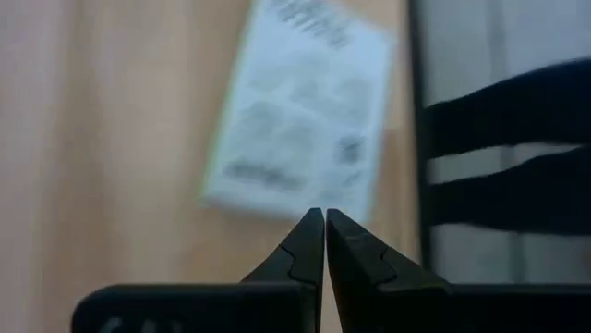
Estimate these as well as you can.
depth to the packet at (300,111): 16.1 centimeters
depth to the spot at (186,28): 13.7 centimeters
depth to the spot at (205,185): 13.4 centimeters
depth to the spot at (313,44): 16.9 centimeters
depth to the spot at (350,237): 8.1 centimeters
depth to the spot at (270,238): 14.6 centimeters
